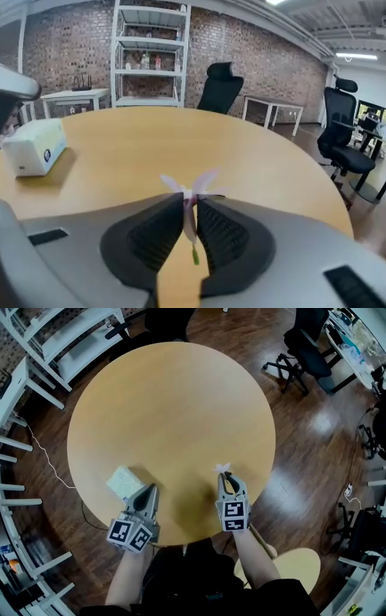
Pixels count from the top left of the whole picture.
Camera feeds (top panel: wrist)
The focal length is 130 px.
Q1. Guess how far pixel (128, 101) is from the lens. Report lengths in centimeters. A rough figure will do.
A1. It's 154 cm away.

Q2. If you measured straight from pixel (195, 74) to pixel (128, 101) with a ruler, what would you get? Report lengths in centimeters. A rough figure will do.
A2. It's about 129 cm.

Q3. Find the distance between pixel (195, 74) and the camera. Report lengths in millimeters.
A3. 2105 mm from the camera.

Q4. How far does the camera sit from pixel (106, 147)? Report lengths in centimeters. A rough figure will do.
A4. About 32 cm from the camera.

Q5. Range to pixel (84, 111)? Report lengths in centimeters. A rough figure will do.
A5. Somewhere near 183 cm.

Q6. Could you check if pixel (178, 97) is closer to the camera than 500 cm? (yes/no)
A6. Yes

